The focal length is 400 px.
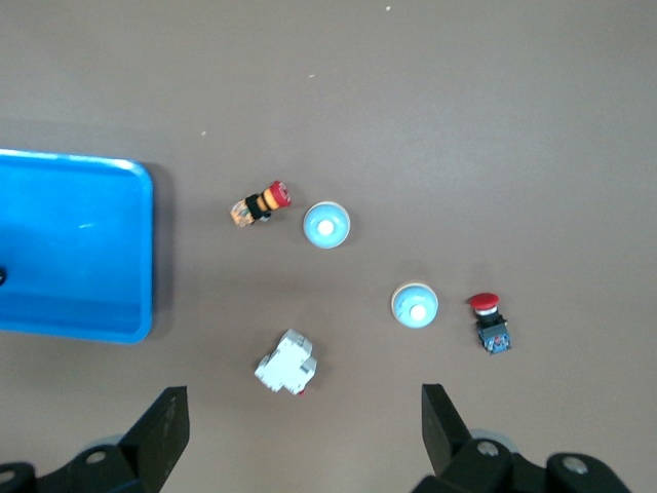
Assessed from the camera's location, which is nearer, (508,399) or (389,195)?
(389,195)

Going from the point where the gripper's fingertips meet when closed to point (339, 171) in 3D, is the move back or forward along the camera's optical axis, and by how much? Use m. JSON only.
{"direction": "forward", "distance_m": 0.379}

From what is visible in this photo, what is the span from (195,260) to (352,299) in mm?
235

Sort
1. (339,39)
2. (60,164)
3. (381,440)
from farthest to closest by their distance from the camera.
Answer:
1. (381,440)
2. (60,164)
3. (339,39)

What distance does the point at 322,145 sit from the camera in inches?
21.22

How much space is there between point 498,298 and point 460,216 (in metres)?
0.128

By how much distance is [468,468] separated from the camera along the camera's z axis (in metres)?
0.097

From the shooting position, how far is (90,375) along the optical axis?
0.623 meters

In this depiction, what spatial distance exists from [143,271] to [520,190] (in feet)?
1.734

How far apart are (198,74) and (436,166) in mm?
345

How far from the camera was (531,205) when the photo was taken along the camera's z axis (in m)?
0.532

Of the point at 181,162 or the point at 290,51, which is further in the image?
the point at 181,162

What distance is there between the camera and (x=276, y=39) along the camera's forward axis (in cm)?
52.0

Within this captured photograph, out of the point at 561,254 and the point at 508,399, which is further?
the point at 508,399

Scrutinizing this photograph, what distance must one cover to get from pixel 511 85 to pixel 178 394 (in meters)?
0.535

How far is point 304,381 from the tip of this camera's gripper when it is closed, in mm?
419

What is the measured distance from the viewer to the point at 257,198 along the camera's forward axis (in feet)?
1.746

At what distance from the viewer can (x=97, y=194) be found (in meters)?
0.570

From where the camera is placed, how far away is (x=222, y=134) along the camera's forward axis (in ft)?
1.791

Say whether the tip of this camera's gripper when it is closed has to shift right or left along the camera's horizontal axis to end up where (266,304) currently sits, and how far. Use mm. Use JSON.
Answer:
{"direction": "left", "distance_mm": 84}

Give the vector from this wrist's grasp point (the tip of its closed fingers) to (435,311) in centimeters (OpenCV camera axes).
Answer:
(15.4, 2.7, 37.9)

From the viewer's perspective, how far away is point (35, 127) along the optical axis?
56.3 centimetres

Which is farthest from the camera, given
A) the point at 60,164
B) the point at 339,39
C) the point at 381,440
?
the point at 381,440

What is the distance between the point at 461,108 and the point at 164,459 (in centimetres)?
51.6

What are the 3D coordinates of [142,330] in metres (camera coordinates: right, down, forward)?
(-0.272, 0.118, 0.569)

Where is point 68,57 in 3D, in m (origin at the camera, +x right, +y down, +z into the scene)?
(-0.362, -0.264, 0.543)

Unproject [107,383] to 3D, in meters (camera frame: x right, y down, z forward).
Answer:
(-0.354, 0.215, 0.624)
